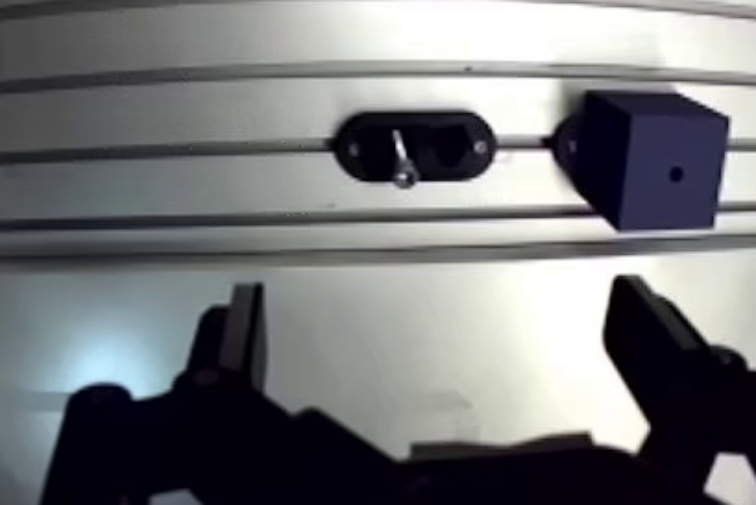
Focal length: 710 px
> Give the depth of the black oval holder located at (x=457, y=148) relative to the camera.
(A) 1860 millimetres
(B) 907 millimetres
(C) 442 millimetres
(C) 442 millimetres
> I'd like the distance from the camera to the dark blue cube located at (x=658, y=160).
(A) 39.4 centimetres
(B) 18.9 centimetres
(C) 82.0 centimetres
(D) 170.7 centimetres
(A) 39.4 centimetres
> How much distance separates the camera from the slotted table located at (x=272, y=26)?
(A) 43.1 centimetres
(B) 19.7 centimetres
(A) 43.1 centimetres
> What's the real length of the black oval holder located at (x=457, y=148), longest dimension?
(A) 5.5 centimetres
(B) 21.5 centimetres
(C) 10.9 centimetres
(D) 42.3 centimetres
(C) 10.9 centimetres
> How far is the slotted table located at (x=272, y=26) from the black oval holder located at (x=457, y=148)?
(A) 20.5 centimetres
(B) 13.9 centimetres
(B) 13.9 centimetres
